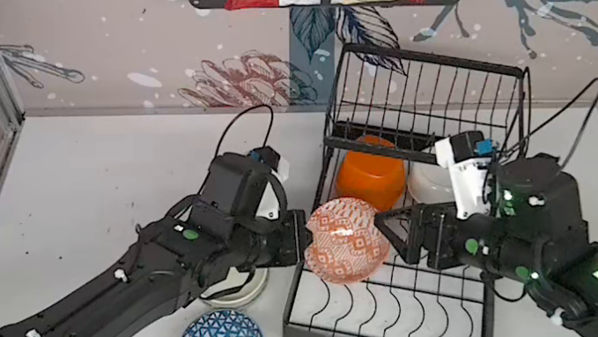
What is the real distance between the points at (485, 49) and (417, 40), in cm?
13.1
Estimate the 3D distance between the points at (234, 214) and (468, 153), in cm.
25.7
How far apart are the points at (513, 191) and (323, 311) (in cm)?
43.2
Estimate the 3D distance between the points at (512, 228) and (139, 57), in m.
0.801
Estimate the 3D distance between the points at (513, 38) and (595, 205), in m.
0.329
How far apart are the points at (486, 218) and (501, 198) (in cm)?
7.3
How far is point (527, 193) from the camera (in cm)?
57.9
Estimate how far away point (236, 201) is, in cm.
67.0
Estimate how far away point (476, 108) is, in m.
0.951
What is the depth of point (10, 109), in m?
1.235
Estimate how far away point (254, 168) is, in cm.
68.3
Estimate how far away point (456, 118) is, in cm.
95.0
